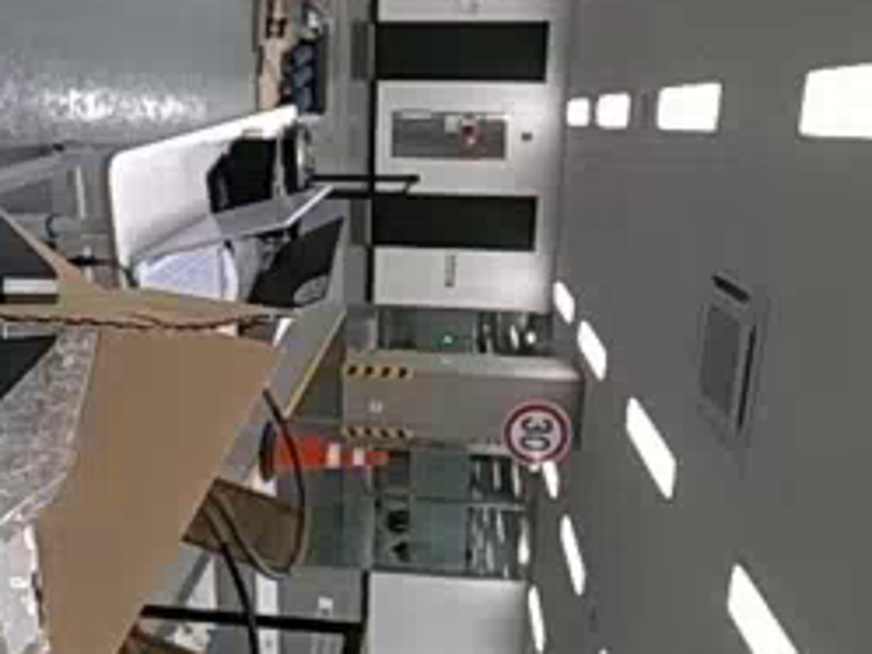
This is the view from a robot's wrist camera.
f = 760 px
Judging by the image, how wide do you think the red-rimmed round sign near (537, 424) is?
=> 45.5cm
